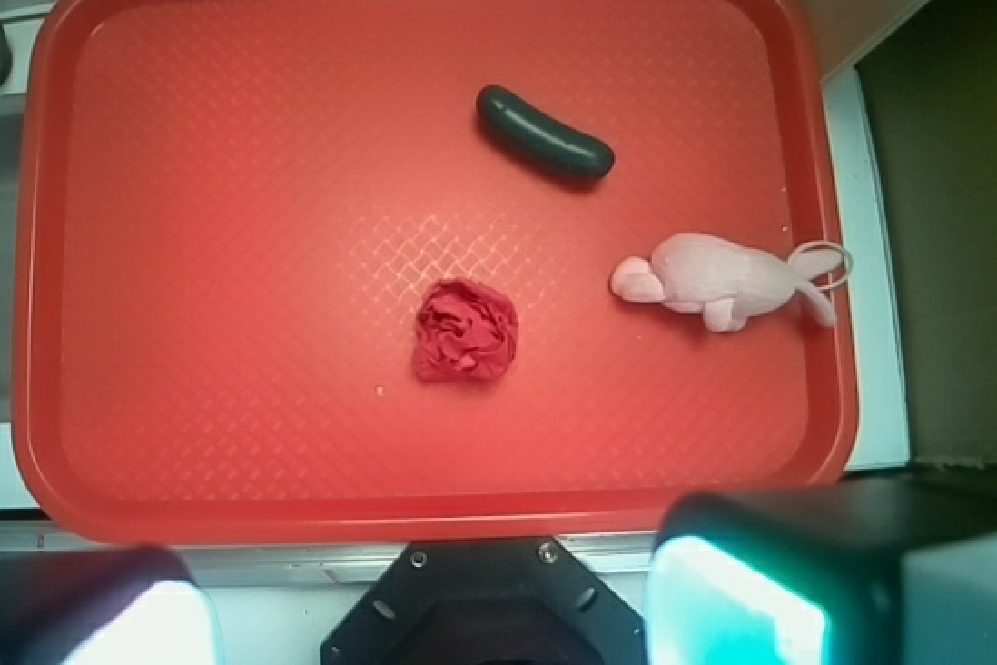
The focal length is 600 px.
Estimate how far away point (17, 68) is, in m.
0.311
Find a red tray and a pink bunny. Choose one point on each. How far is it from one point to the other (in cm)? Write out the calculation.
Red tray: at (251, 453), depth ≈ 29.4 cm
Pink bunny: at (720, 280), depth ≈ 27.0 cm
Difference across the image ≈ 23.5 cm
Depth difference = 29.4 - 27.0 = 2.4 cm
Straight-line distance = √(difference across the image² + depth difference²) = √(23.5² + 2.4²) = 23.6 cm
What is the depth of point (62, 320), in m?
0.297
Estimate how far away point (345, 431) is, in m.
0.295
